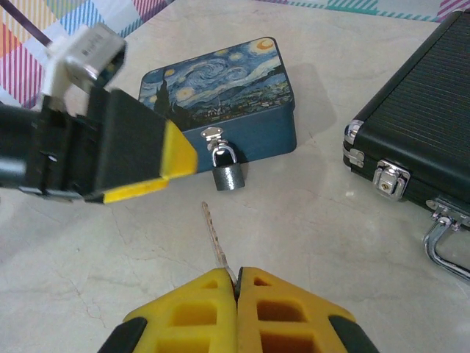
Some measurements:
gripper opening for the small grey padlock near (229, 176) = 3.0 centimeters
